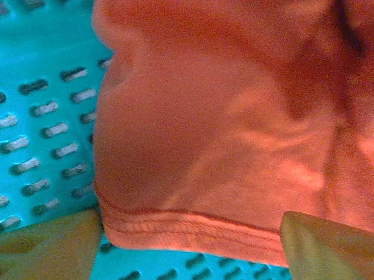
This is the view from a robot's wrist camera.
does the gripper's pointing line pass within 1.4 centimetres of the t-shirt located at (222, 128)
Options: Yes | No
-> No
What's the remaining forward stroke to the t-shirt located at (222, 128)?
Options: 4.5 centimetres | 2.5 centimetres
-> 2.5 centimetres
